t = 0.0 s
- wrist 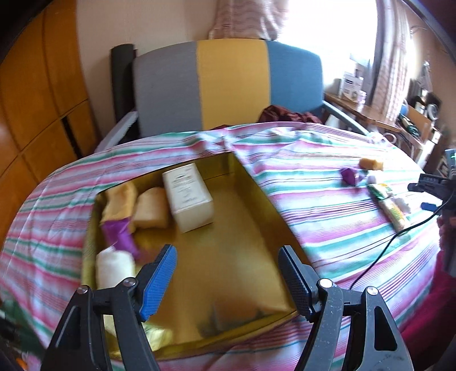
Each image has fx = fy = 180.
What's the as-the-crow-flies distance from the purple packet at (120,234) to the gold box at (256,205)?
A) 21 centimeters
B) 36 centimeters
A
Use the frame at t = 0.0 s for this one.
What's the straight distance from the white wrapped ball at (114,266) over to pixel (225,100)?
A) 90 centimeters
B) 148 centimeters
A
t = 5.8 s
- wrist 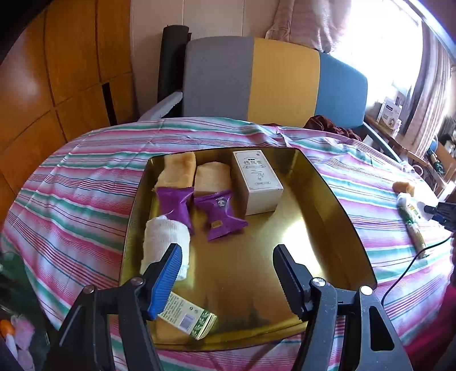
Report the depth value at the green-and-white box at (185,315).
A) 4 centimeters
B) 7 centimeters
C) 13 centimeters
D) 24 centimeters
C
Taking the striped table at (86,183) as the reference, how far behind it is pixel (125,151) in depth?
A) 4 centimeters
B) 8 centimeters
B
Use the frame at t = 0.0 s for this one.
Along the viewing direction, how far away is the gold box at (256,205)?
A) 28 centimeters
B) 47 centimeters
A
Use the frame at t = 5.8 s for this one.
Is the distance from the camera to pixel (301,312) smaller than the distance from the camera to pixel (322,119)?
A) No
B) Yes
B
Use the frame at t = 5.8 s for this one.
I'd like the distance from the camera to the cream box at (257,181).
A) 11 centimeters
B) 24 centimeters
B
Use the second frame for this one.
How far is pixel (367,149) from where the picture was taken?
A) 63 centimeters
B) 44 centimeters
B
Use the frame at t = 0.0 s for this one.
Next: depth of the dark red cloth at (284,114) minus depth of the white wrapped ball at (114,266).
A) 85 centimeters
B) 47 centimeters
B
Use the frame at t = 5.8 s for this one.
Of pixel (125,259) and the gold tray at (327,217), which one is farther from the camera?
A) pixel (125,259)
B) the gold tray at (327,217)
B
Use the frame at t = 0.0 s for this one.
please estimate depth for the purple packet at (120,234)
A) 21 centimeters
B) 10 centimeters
A
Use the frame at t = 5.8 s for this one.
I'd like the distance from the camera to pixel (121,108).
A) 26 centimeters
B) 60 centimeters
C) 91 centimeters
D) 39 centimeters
C
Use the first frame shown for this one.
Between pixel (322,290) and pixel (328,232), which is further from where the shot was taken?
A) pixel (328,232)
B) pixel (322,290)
A
